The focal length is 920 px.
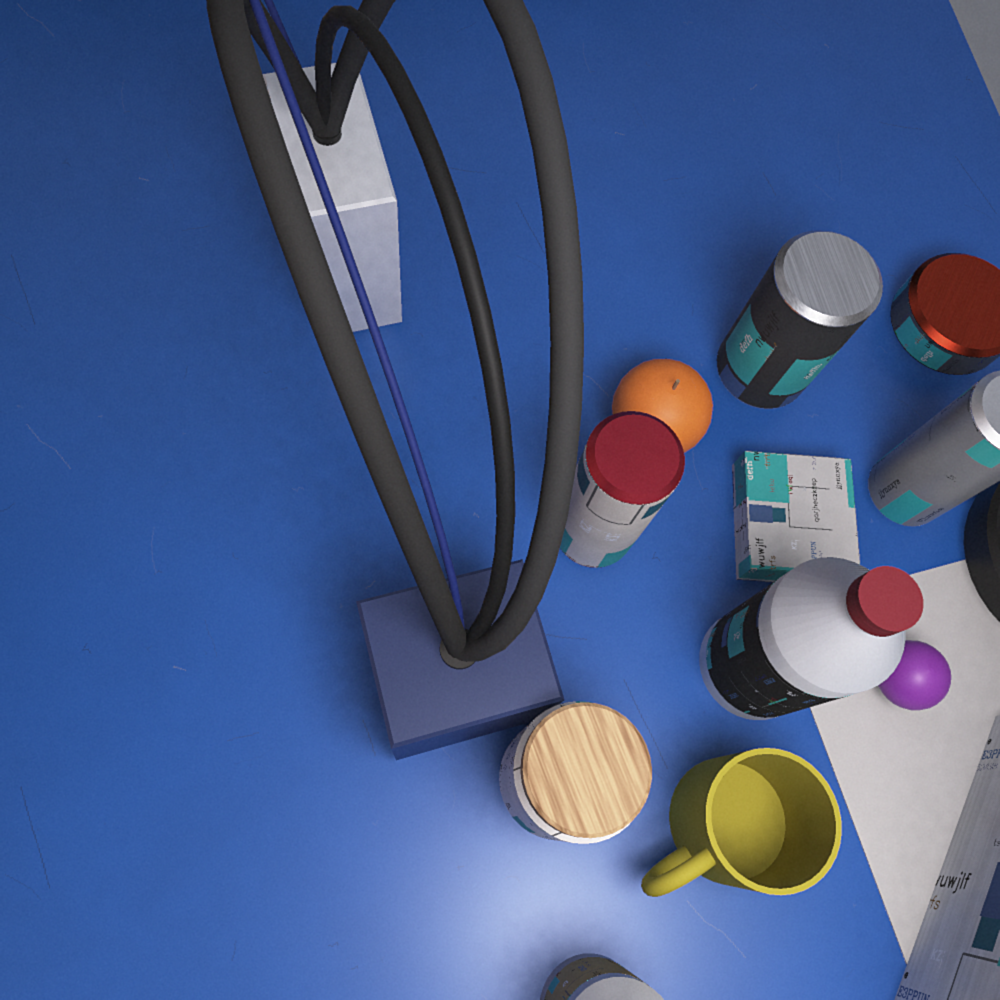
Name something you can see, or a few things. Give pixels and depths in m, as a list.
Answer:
- bottle (810, 638): 0.443 m

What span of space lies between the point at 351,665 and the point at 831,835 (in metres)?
0.288

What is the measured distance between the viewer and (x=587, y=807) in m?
0.435

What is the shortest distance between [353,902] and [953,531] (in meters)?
0.456

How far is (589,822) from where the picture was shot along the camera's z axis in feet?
1.420

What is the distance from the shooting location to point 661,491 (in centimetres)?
47.4

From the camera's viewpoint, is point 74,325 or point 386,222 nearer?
point 386,222

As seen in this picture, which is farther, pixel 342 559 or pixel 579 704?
pixel 342 559

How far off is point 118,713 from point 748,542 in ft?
1.308

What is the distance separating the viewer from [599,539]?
53.7 centimetres

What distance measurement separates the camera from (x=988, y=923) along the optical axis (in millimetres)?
481

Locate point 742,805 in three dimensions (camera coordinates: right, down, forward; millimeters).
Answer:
(146, 184, 551)

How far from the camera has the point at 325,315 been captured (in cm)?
29.5

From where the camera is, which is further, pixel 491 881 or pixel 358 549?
pixel 358 549

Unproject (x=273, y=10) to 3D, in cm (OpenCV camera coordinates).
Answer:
(-11.6, -25.0, 46.9)

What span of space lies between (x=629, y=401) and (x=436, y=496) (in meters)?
0.140

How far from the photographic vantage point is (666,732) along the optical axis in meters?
0.566

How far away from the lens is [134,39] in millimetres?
708
